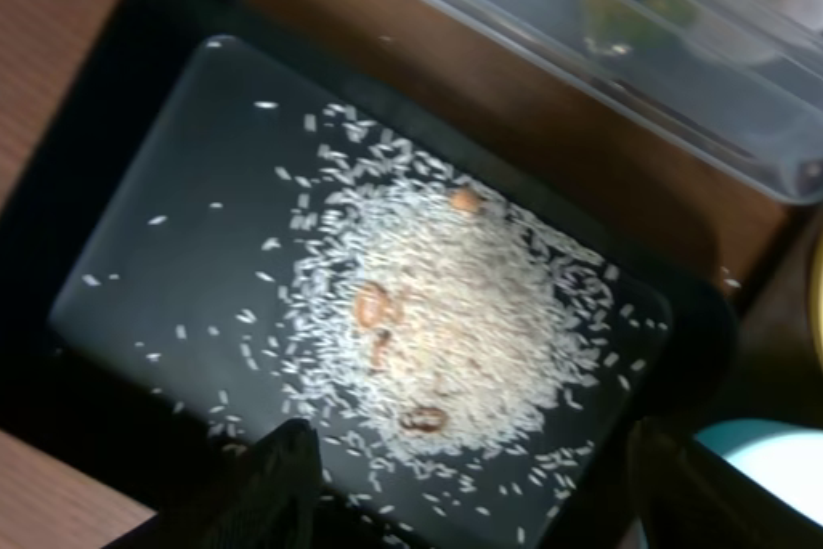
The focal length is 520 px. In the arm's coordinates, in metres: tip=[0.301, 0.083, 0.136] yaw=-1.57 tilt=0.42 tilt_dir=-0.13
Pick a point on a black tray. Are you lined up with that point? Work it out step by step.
Black tray: pixel (72, 403)
Where the gripper would land: (450, 325)
Offset right in the picture ~ -0.162 m
Offset up in the picture ~ -0.035 m
Picture right, in the arm's axes = (cos(yaw), sin(yaw)) = (cos(-1.57), sin(-1.57)) = (0.001, -1.000)
Picture up, in the arm's axes = (-sin(yaw), cos(yaw)) = (1.000, 0.001)
Move = offset right * picture right + offset up * picture up = -0.162 * (0.001, -1.000) + (-0.035) * (1.000, 0.001) = (-0.035, 0.162) m
Target = tip + move = (0.301, 0.083) + (-0.035, 0.162) = (0.266, 0.245) m
Distance to move = sqrt((-0.035)**2 + 0.162**2) = 0.166 m
Lined up (within 0.02 m)? 0.166 >= 0.02, so no
